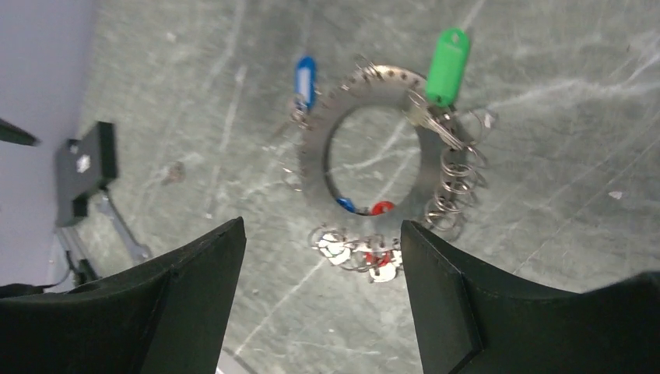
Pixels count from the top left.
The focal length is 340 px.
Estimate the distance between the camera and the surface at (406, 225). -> 13.6 centimeters from the camera.
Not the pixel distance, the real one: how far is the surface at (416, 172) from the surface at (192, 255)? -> Somewhere around 17.6 centimeters.
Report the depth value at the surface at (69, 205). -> I'd say 64.9 centimeters.
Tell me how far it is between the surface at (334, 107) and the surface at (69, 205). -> About 64.0 centimeters, straight-line.
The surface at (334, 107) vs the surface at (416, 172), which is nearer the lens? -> The surface at (416, 172) is in front.
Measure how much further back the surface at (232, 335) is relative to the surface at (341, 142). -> Approximately 8.5 centimeters.
